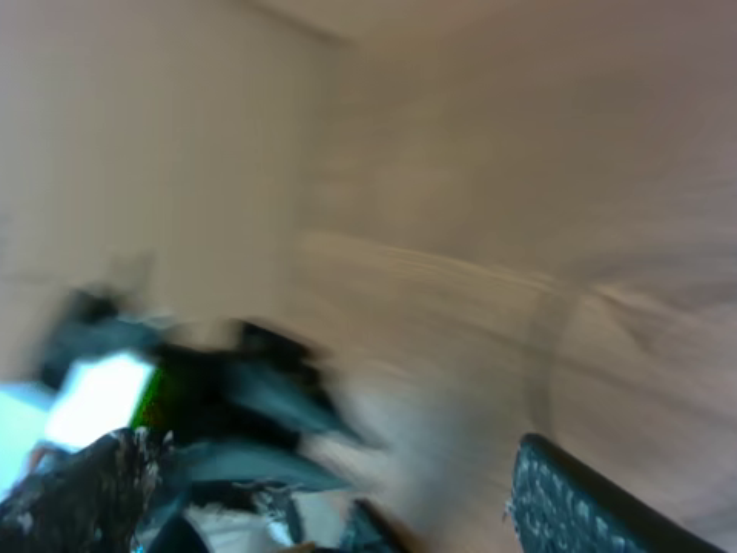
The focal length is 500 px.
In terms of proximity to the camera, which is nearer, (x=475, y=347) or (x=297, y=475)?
(x=297, y=475)

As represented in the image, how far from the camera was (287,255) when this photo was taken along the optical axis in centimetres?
99.4

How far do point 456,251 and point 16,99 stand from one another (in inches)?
29.07

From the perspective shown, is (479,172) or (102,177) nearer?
(479,172)

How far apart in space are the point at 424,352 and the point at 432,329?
3.1 centimetres

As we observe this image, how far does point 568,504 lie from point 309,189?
2.985ft

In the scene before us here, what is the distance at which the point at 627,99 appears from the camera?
451mm

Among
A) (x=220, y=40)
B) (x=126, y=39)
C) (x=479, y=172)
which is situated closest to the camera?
(x=479, y=172)

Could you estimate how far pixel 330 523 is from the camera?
674 millimetres

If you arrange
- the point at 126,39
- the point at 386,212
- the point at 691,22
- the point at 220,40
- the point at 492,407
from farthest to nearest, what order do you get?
1. the point at 220,40
2. the point at 126,39
3. the point at 386,212
4. the point at 492,407
5. the point at 691,22

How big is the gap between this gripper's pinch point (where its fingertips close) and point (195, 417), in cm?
16.6

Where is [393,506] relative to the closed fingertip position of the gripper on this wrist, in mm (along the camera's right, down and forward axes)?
(38, 257, 542)

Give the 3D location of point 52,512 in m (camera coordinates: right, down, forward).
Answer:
(-0.043, 0.032, 0.064)

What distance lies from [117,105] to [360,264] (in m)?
0.521

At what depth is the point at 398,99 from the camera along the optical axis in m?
0.743

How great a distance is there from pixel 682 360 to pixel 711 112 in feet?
0.623

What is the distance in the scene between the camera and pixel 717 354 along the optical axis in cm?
37.2

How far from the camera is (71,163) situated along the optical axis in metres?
0.824

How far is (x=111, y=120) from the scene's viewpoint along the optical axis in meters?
0.846

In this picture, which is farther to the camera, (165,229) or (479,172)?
(165,229)

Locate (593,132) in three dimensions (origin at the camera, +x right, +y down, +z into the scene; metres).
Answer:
(0.208, -0.134, 0.475)

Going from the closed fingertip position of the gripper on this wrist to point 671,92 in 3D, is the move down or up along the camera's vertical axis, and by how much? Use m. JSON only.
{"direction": "up", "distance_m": 0.185}

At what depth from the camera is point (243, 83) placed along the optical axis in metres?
0.960

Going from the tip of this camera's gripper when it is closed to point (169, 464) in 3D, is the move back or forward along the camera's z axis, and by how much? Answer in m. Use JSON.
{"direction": "forward", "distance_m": 0.136}

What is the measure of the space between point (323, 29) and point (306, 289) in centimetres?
51.0

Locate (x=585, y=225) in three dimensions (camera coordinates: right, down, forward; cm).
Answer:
(19.8, -4.7, 46.9)

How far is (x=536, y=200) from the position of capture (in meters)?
0.517
